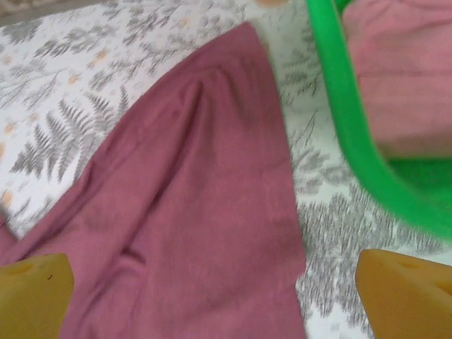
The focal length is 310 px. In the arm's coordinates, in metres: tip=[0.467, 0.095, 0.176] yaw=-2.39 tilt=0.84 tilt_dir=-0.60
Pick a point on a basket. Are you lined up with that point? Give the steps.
Basket: pixel (427, 207)
Going straight down, the gripper lands at: (261, 267)
Error right in the picture ≈ 0.085 m
Error up in the picture ≈ 0.023 m
Picture right, in the arm's axes = (cos(yaw), sin(yaw)) = (cos(-2.39), sin(-2.39)) = (-0.731, -0.683)
Picture up, in the arm's axes = (-sin(yaw), cos(yaw)) = (0.683, -0.731)
Move = error right * picture right + error up * picture up = 0.085 * (-0.731, -0.683) + 0.023 * (0.683, -0.731) = (-0.046, -0.075) m
Target = tip + move = (0.467, 0.095) + (-0.046, -0.075) = (0.421, 0.020) m
Distance to move = sqrt((-0.046)^2 + (-0.075)^2) = 0.088 m
Lined up (within 0.02 m)? 0.088 >= 0.02, so no
